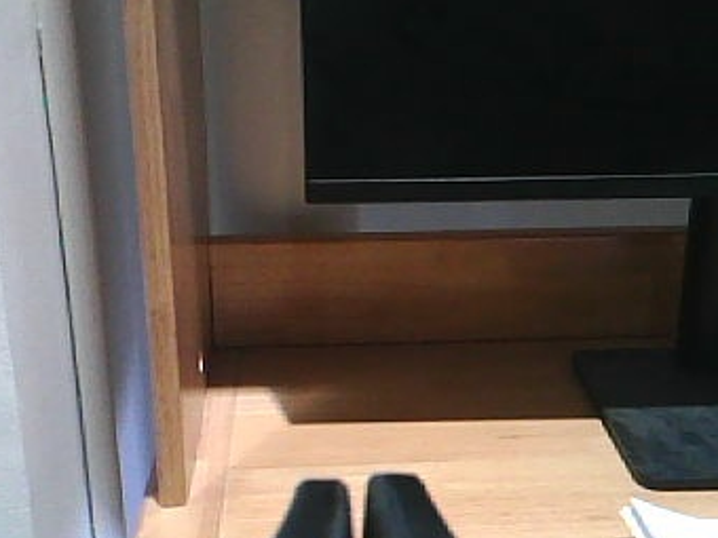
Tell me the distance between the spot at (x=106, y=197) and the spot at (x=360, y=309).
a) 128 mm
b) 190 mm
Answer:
b)
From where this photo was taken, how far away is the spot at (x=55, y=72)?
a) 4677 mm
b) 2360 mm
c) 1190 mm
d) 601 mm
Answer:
d)
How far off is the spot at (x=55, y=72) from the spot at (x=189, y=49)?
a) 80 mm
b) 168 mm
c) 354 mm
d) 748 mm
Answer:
a)
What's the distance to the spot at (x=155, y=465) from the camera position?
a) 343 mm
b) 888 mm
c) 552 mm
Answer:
c)
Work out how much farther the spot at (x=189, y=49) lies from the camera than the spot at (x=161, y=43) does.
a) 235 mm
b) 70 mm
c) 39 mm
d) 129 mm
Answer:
d)
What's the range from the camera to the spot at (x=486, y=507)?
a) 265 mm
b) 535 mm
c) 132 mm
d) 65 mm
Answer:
b)
